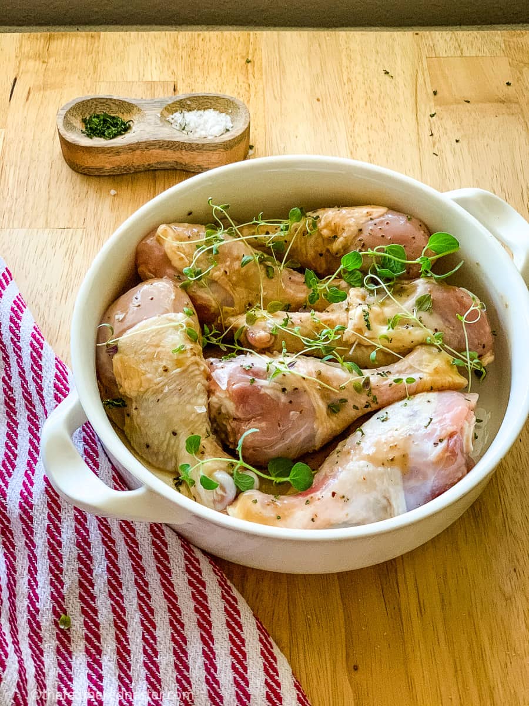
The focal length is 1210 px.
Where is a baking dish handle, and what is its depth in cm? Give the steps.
Position in the image: (86, 480)
Edge pixels: (42, 428), (180, 522)
Apparent span = √((180 − 42)² + (522 − 428)²) = 167 px
True span ≈ 8.2 cm
Distance = focal length × true span ÷ apparent span = 1210 × 8.2 ÷ 167 = 59.4 cm
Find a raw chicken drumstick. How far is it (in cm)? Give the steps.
Position in the image: (377, 324)
Edge pixels: (233, 326), (485, 317)
Apparent span = √((485 − 233)² + (326 − 317)²) = 252 px
True span ≈ 13.7 cm
Distance = focal length × true span ÷ apparent span = 1210 × 13.7 ÷ 252 = 65.8 cm
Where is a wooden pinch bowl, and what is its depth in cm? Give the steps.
Position in the image: (151, 135)
Edge pixels: (59, 137), (249, 133)
Apparent span = √((249 − 59)² + (137 − 133)²) = 190 px
True span ≈ 12.2 cm
Distance = focal length × true span ÷ apparent span = 1210 × 12.2 ÷ 190 = 77.7 cm
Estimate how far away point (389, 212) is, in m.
0.68
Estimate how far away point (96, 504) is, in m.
0.59
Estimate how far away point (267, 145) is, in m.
0.81
